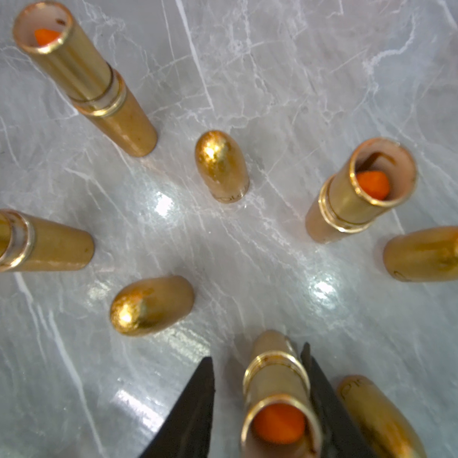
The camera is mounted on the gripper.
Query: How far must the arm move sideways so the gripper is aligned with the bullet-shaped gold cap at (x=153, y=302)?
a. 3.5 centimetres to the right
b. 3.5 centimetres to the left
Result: b. 3.5 centimetres to the left
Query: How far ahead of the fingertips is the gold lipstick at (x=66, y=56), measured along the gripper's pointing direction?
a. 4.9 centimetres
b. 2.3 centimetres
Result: b. 2.3 centimetres
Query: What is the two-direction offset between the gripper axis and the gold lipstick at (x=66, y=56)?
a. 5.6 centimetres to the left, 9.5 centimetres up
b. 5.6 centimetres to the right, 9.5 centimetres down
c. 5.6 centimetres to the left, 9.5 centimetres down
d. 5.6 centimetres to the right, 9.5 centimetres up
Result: a. 5.6 centimetres to the left, 9.5 centimetres up
